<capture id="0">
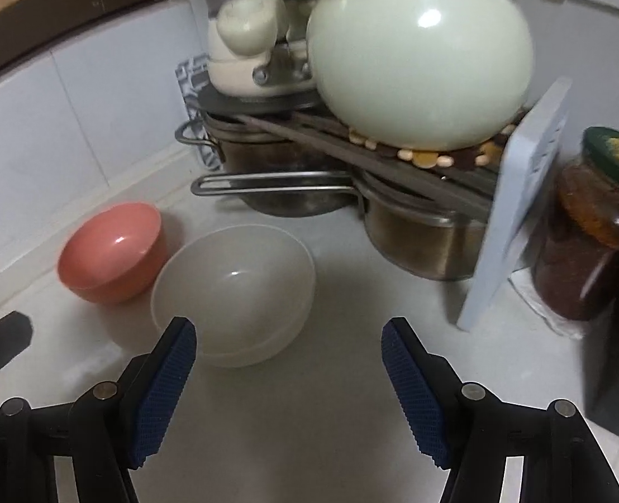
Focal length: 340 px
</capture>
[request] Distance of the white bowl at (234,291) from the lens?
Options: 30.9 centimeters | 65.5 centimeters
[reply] 30.9 centimeters
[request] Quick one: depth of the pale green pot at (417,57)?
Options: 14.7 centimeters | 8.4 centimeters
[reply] 14.7 centimeters
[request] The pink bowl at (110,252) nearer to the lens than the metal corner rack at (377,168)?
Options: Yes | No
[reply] No
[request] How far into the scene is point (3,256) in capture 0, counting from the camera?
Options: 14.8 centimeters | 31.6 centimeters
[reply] 31.6 centimeters
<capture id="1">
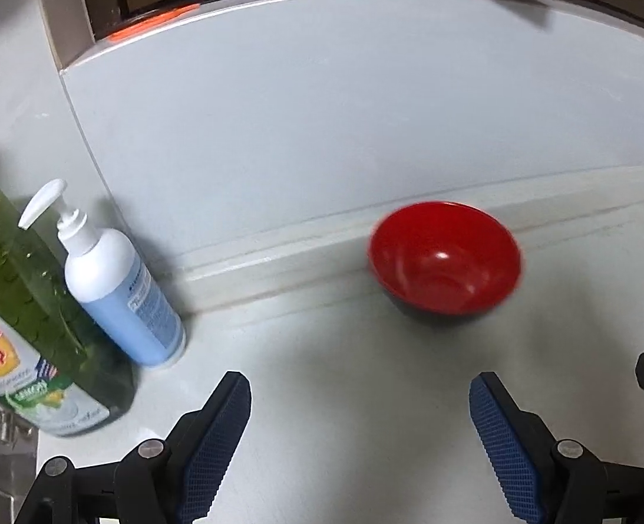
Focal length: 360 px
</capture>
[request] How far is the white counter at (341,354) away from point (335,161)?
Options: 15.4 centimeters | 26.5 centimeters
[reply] 15.4 centimeters
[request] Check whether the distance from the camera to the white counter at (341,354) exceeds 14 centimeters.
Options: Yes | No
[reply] Yes
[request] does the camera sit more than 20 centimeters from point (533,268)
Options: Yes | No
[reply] Yes
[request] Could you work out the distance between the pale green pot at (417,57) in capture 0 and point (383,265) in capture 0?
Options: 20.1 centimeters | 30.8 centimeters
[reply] 20.1 centimeters
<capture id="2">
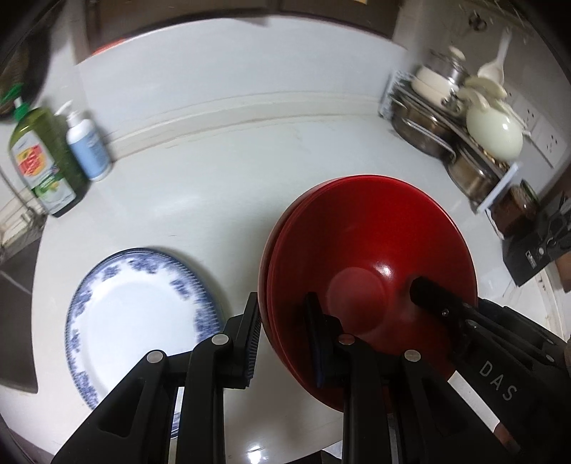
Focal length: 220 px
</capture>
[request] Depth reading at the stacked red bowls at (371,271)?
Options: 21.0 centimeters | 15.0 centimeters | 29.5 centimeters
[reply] 15.0 centimeters
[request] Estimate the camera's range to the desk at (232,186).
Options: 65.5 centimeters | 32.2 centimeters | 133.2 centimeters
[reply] 32.2 centimeters
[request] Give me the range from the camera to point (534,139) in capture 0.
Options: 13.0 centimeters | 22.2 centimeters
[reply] 13.0 centimeters
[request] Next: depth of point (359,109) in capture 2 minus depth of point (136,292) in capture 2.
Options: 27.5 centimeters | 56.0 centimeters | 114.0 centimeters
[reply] 27.5 centimeters
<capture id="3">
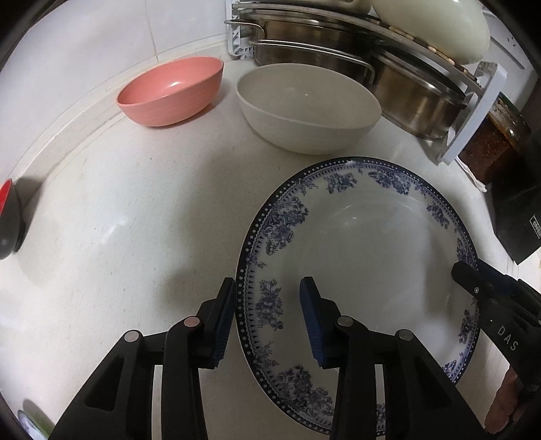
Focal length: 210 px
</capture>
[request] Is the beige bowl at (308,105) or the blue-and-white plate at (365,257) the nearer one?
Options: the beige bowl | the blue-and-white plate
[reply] the blue-and-white plate
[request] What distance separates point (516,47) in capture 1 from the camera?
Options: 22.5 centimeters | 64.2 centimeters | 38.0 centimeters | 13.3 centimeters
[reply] 22.5 centimeters
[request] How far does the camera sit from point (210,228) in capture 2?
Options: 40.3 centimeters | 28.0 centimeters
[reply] 28.0 centimeters
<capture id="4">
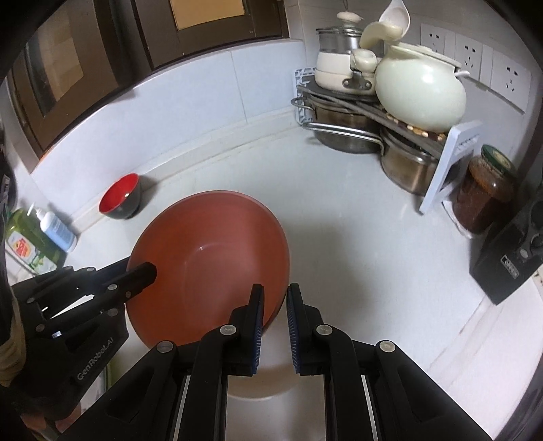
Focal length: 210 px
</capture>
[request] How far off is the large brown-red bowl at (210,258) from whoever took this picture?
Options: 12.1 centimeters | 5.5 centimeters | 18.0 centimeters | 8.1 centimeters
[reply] 18.0 centimeters
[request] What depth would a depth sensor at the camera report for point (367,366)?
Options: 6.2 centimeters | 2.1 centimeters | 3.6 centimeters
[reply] 6.2 centimeters
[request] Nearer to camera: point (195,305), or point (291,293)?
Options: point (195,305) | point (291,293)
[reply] point (291,293)
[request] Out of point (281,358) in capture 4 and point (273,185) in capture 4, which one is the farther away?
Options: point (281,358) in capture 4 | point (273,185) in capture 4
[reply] point (273,185) in capture 4
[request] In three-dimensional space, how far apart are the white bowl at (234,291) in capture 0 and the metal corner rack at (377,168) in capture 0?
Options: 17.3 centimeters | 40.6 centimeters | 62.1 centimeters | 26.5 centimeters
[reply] 17.3 centimeters
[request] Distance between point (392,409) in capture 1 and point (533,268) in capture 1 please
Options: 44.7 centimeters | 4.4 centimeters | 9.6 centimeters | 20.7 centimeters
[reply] 20.7 centimeters
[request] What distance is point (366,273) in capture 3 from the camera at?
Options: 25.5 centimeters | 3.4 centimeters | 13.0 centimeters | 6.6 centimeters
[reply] 13.0 centimeters
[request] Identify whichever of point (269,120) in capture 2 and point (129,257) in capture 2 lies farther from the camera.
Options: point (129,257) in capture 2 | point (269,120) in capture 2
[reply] point (269,120) in capture 2
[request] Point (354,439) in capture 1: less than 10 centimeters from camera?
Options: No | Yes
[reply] No
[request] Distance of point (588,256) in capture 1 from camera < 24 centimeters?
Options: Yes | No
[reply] No
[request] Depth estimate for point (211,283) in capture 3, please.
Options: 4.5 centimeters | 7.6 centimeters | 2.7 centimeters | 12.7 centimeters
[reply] 12.7 centimeters
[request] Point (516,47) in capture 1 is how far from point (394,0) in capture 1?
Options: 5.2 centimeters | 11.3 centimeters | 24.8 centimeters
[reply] 11.3 centimeters
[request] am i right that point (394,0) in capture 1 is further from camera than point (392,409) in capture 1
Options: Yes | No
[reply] No
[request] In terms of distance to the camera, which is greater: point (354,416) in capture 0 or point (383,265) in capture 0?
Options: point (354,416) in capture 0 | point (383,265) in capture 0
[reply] point (383,265) in capture 0
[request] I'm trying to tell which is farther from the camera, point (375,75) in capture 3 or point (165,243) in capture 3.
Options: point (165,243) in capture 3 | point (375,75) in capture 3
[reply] point (375,75) in capture 3
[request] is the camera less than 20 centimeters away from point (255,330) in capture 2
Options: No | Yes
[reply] Yes
